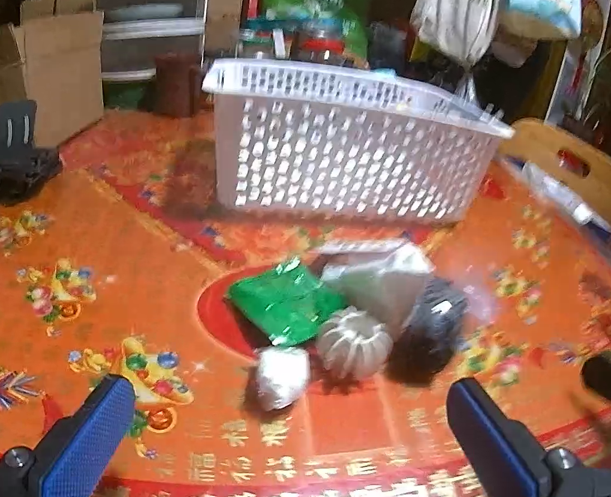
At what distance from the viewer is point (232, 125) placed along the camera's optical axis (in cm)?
28.1

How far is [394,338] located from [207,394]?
11.9cm

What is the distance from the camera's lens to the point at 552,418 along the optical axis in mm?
200

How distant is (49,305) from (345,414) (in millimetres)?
216

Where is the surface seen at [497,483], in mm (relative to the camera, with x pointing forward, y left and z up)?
(68, -49, -57)

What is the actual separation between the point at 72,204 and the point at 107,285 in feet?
0.472

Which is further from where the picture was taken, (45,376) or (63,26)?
(63,26)

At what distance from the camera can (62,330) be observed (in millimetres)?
204

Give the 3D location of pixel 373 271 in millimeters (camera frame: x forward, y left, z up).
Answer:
(214, -40, -13)

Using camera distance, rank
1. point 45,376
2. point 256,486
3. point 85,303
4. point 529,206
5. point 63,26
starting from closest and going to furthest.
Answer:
point 256,486
point 45,376
point 85,303
point 63,26
point 529,206

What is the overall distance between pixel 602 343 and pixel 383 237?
258 mm

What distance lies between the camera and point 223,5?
35.39 inches

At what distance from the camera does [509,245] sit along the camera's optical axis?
15.25 inches

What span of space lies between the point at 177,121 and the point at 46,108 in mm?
227

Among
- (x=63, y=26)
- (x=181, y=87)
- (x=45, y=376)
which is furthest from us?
(x=181, y=87)

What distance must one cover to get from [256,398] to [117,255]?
0.555ft

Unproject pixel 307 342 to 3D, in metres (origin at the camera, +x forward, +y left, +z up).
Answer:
(0.233, -0.002, -0.060)

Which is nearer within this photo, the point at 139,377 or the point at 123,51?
the point at 139,377

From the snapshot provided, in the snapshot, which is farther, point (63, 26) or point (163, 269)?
point (63, 26)

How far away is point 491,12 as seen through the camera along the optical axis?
764mm

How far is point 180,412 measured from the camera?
179mm

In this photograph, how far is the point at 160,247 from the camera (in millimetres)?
292

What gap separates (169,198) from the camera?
359 mm
